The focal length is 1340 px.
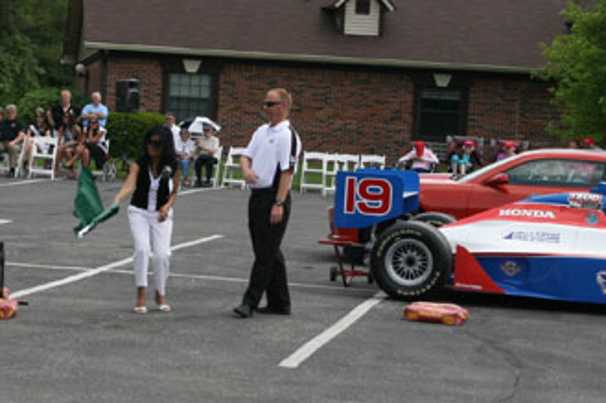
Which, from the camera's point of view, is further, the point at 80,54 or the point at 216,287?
the point at 80,54

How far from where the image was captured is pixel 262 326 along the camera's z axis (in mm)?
11226

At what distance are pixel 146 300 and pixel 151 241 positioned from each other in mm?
875

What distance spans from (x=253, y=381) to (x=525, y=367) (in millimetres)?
2341

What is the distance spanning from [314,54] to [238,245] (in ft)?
76.0

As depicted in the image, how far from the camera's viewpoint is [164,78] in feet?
133

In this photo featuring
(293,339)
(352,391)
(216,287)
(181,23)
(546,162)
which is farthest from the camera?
(181,23)

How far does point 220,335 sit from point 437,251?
130 inches

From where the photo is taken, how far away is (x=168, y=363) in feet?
30.3

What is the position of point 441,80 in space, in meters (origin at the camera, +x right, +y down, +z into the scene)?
(4.18, -3.71, 41.44)

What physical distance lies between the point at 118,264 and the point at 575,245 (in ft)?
16.4

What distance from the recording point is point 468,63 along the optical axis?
4107cm

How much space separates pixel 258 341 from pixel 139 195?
1.80 meters

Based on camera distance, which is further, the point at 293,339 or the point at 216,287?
the point at 216,287

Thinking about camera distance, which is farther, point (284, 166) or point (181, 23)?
point (181, 23)

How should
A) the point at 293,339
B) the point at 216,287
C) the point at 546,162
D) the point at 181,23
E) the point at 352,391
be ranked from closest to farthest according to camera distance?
the point at 352,391 < the point at 293,339 < the point at 216,287 < the point at 546,162 < the point at 181,23

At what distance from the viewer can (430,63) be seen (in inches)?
1607

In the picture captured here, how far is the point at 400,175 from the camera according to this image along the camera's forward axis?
1500 cm

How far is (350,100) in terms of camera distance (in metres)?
41.0

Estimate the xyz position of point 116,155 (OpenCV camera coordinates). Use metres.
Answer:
(-4.87, -1.21, 34.79)

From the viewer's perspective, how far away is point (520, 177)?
18.0 m

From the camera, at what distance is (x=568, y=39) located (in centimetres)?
3741

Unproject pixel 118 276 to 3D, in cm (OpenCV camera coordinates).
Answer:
(-193, 79, 1394)
